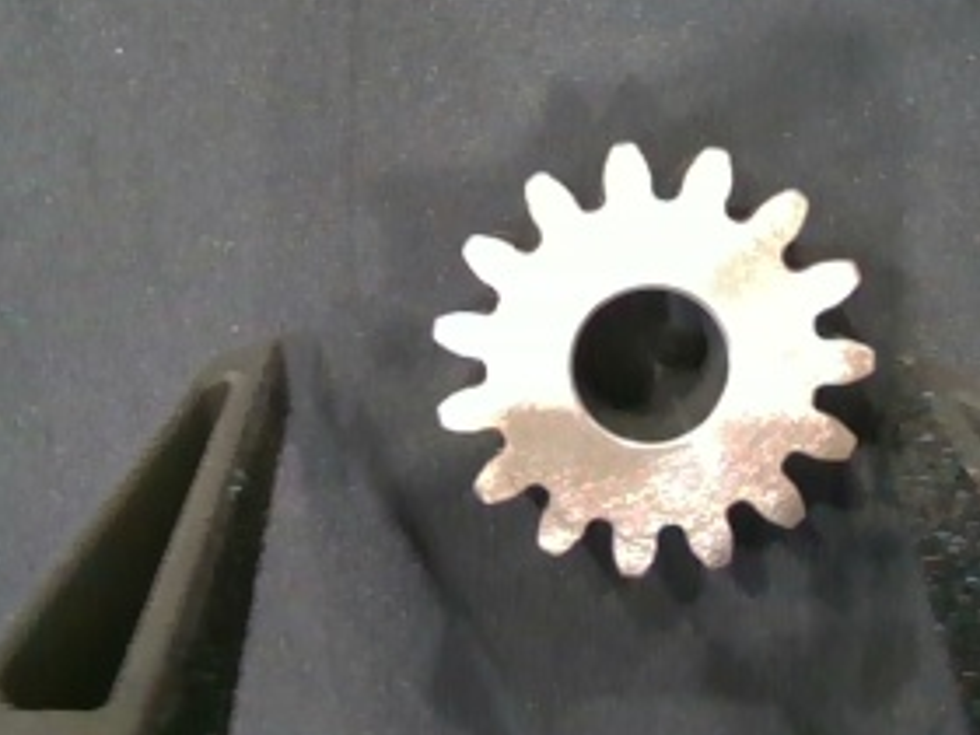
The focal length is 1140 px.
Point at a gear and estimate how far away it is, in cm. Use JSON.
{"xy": [642, 456], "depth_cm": 11.3}
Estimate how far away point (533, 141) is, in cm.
13.0
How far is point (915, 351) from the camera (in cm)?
13.1
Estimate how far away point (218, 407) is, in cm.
11.4
